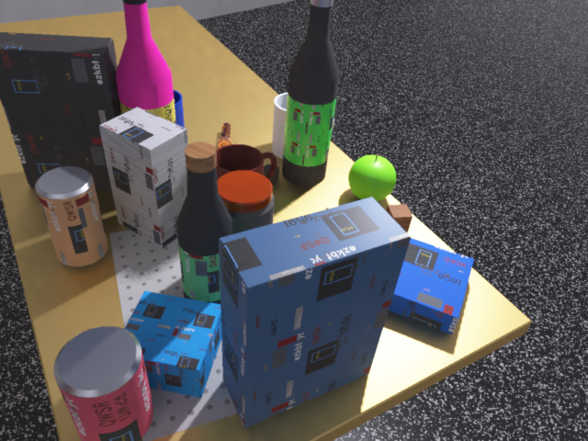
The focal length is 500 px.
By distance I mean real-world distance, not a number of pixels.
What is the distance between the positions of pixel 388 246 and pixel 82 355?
0.28m

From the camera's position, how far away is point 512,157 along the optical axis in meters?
2.29

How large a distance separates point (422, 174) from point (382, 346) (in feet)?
5.33

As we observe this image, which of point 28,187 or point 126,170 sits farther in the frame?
point 28,187

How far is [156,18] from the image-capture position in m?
1.38

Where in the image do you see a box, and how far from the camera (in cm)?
[59,100], 69.5 cm

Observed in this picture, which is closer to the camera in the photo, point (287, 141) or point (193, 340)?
point (193, 340)

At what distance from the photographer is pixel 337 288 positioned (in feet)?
1.43

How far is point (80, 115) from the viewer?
71.1 centimetres

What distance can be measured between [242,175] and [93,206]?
0.19 m

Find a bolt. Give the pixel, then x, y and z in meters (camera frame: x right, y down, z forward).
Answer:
(225, 136), at (-0.124, -0.152, 0.910)

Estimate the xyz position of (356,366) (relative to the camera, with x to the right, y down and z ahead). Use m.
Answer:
(0.069, 0.159, 0.550)

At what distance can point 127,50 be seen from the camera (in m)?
0.67

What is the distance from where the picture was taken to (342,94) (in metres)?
2.65

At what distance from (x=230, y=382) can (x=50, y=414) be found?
92.3 centimetres

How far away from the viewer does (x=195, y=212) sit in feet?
1.70

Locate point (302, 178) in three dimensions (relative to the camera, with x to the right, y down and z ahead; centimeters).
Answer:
(1.4, -6.9, 83.7)

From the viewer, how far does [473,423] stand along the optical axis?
1.29m

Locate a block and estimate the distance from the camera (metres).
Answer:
[401, 215], 0.757 metres

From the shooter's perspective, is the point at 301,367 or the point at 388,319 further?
the point at 388,319
